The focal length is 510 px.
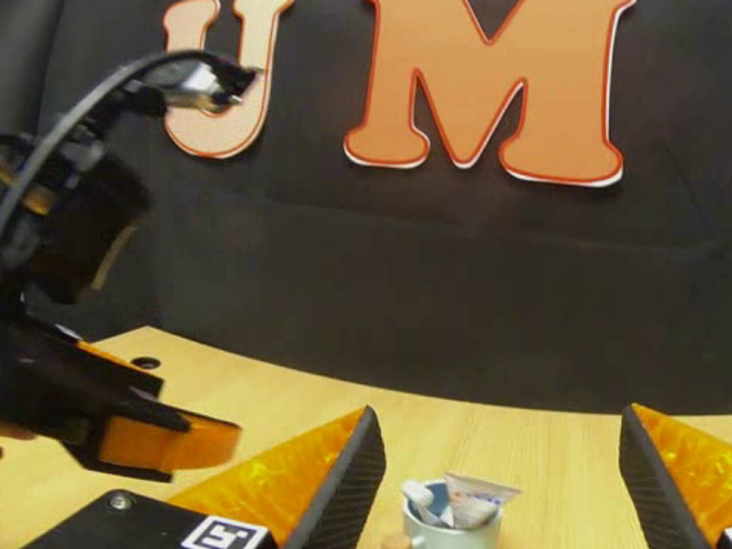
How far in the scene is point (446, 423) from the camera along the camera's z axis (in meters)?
0.638

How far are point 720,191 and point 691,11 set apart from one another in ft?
0.837

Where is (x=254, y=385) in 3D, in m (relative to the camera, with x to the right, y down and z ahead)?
(-0.180, 0.196, 0.744)

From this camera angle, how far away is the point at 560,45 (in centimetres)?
47.8

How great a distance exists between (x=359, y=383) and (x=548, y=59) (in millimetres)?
603

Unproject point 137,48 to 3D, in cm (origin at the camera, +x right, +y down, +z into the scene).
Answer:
(-47.4, -45.1, 78.6)

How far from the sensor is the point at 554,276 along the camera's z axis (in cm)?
58.9

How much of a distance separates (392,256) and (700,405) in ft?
1.682

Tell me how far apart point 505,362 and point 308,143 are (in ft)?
1.458

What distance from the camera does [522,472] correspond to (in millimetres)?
509

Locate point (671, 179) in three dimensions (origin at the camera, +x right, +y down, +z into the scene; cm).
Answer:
(35.1, -12.0, 48.1)

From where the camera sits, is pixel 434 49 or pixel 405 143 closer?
pixel 434 49

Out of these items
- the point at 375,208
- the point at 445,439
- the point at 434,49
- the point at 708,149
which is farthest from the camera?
the point at 375,208

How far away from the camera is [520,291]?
0.616 metres

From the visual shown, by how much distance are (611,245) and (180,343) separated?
763mm

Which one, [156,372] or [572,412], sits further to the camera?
[156,372]

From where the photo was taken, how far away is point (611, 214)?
52.8cm

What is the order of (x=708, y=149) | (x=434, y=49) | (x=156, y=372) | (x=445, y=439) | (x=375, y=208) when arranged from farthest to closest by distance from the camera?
(x=156, y=372)
(x=375, y=208)
(x=445, y=439)
(x=434, y=49)
(x=708, y=149)

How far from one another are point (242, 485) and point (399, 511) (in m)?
0.401

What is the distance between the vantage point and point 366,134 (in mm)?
627

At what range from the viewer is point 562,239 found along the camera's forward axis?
566 millimetres

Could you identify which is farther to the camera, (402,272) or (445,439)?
(402,272)

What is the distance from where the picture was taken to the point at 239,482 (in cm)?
11.6
